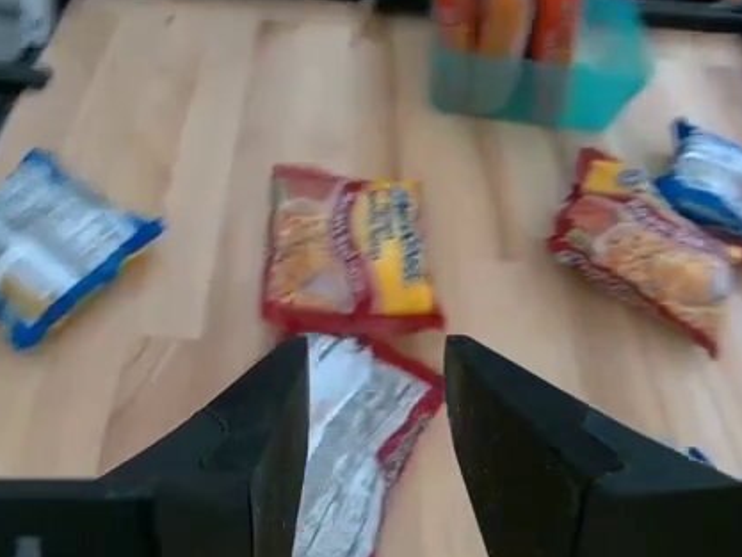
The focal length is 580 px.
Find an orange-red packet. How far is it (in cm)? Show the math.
Pixel: (636, 246)
Endpoints: (620, 299), (672, 213)
Size in pixels = √((672 - 620)² + (299 - 213)²) = 100 px
True size ≈ 7.0 cm
Depth = focal length · true size / size in pixels = 580 · 7.0 / 100 = 40.6 cm
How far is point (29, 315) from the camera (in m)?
0.347
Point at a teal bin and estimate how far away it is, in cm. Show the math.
Pixel: (572, 96)
Endpoints: (441, 110), (646, 44)
Size in pixels = √((646 - 441)² + (110 - 44)²) = 215 px
True size ≈ 19.2 cm
Depth = focal length · true size / size in pixels = 580 · 19.2 / 215 = 51.8 cm
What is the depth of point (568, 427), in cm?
6.9
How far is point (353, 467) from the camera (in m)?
0.298
